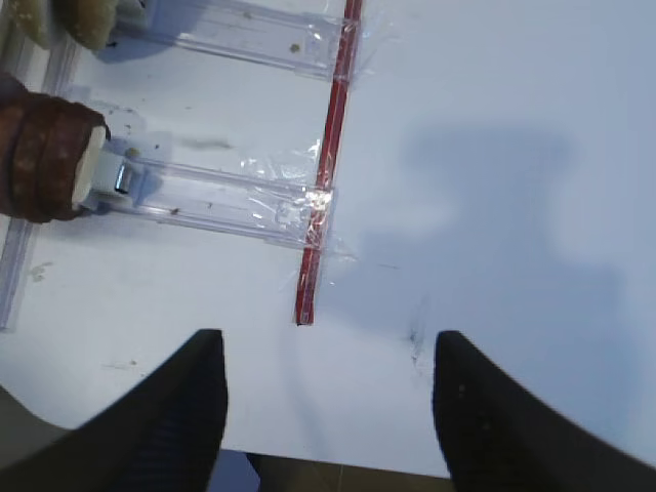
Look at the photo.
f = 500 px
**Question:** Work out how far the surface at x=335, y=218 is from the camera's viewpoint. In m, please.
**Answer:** 0.306 m

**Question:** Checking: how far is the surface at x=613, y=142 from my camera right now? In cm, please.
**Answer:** 32.8 cm

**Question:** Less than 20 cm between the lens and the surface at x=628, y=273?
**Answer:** nope

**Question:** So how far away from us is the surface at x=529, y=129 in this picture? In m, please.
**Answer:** 0.324 m

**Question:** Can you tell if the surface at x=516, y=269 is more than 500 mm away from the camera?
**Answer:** nope

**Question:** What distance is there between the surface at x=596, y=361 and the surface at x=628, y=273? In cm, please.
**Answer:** 6.0 cm

